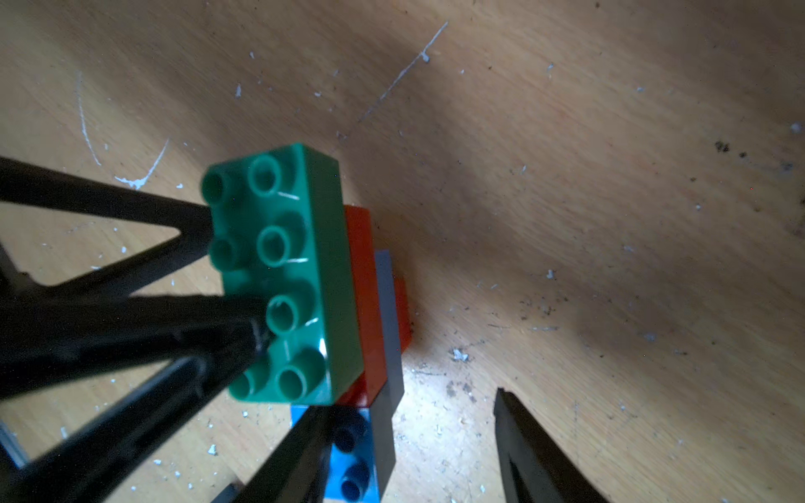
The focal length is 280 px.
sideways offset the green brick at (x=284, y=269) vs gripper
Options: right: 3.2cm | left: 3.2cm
left: 3.2cm
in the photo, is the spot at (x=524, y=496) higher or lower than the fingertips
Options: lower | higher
lower
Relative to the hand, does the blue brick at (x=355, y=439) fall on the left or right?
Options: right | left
left
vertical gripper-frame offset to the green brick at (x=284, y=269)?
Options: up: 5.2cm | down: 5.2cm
up: 5.2cm
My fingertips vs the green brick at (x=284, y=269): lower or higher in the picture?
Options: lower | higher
lower
